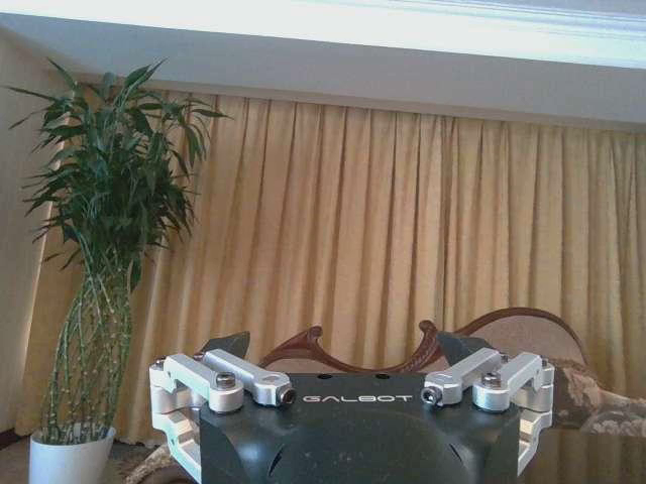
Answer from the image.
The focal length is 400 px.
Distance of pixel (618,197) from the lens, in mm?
2661 mm
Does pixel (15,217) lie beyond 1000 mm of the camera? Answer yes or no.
Yes
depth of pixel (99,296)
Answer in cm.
182.4 cm
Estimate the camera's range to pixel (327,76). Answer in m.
2.246 m
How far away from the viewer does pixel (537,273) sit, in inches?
102.2 in
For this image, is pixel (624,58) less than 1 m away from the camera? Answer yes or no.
No
